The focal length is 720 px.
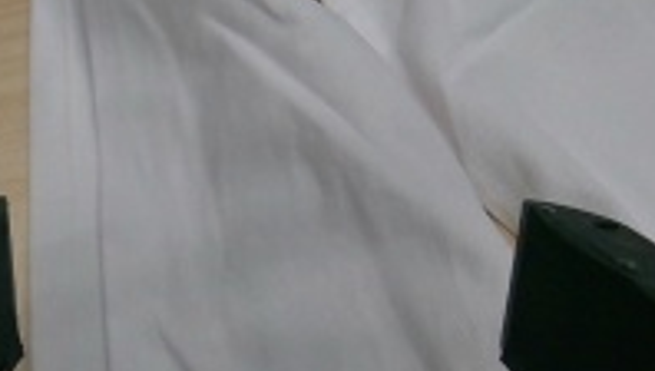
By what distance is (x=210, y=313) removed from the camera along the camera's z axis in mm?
147

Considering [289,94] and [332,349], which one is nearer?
[332,349]

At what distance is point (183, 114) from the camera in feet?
0.560

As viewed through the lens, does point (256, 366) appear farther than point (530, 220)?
Yes

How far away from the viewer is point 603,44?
0.218 m

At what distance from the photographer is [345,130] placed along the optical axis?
0.181 metres

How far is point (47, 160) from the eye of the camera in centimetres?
15.5

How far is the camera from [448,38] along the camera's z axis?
0.206 meters

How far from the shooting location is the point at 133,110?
16.7 cm

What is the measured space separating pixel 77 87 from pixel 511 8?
0.125 metres

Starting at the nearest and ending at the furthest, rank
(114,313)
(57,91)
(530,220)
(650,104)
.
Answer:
1. (530,220)
2. (114,313)
3. (57,91)
4. (650,104)

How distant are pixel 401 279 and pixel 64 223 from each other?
0.075m

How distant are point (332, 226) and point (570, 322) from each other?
0.261 ft

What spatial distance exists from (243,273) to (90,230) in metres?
0.034

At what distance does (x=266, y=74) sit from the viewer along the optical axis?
0.602 feet

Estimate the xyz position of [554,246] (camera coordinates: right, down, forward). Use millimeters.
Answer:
(27, 8, 95)

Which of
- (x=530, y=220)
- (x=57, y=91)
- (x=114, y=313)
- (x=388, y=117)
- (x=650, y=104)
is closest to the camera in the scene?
(x=530, y=220)

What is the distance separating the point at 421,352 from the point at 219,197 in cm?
5.5

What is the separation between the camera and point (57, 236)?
0.146m

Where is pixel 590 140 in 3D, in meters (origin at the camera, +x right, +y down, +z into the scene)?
(0.065, -0.011, 0.197)

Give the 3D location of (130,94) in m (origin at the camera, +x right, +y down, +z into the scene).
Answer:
(-0.048, -0.022, 0.170)

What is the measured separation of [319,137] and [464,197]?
1.47 inches

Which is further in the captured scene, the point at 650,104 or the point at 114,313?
the point at 650,104
